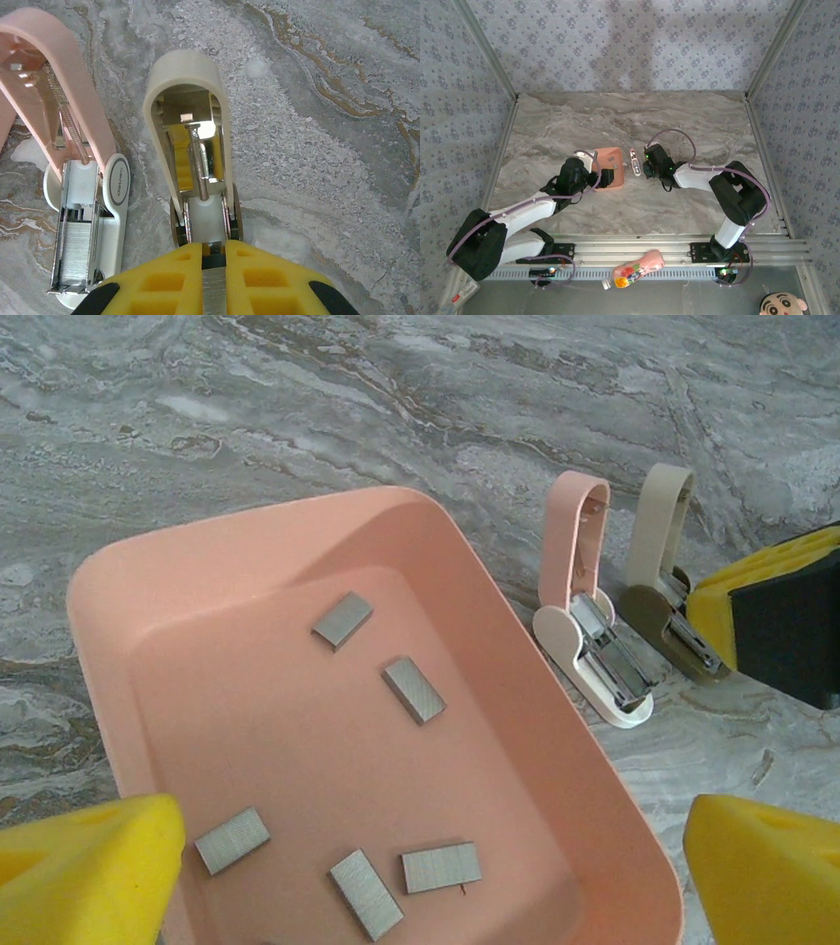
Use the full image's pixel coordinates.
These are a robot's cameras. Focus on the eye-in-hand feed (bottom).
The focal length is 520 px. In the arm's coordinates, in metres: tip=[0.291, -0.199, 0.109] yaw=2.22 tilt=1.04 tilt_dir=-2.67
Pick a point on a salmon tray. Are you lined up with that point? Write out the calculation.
Salmon tray: pixel (263, 525)
Where the gripper would land if it went straight down: (356, 882)
Offset right in the picture ~ -0.048 m
Offset up in the picture ~ 0.108 m
Picture right, in the arm's axes = (cos(yaw), sin(yaw)) = (cos(2.22), sin(2.22)) = (-0.605, 0.797)
Picture up, in the arm's axes = (-sin(yaw), cos(yaw)) = (-0.797, -0.605)
Move = offset right * picture right + offset up * picture up = -0.048 * (-0.605, 0.797) + 0.108 * (-0.797, -0.605) = (-0.057, -0.104) m
New position = tip + move = (0.291, -0.199) + (-0.057, -0.104) = (0.234, -0.303) m
Length of the move = sqrt((-0.057)**2 + (-0.104)**2) = 0.119 m
Lined up (within 0.02 m)? 0.119 >= 0.02, so no
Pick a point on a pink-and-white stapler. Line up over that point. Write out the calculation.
Pink-and-white stapler: pixel (591, 602)
Where the gripper would land if it went straight down: (356, 882)
Offset right in the picture ~ 0.093 m
Offset up in the picture ~ 0.114 m
Picture right, in the arm's axes = (cos(yaw), sin(yaw)) = (cos(2.22), sin(2.22)) = (-0.605, 0.797)
Picture up, in the arm's axes = (-sin(yaw), cos(yaw)) = (-0.797, -0.605)
Move = offset right * picture right + offset up * picture up = 0.093 * (-0.605, 0.797) + 0.114 * (-0.797, -0.605) = (-0.147, 0.005) m
New position = tip + move = (0.291, -0.199) + (-0.147, 0.005) = (0.144, -0.194) m
Length of the move = sqrt((-0.147)**2 + 0.005**2) = 0.147 m
Lined up before moving (within 0.02 m)? 0.147 >= 0.02, so no
